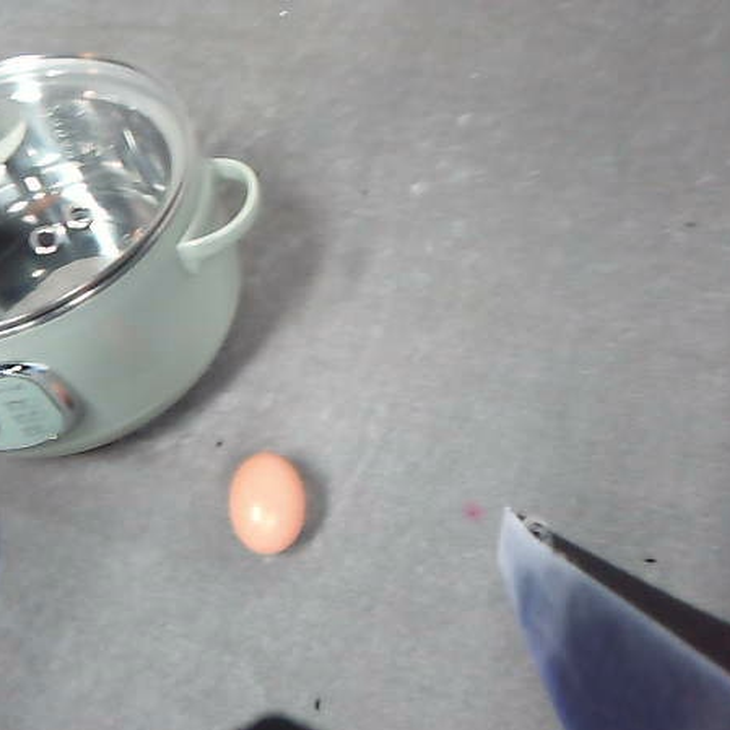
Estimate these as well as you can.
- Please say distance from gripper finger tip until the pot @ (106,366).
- 0.286 metres
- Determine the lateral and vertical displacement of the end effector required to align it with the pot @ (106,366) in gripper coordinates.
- left by 0.088 metres and down by 0.063 metres
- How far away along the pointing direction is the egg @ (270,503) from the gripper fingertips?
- 0.233 metres
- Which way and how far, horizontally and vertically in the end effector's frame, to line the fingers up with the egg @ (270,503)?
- right by 0.003 metres and down by 0.130 metres
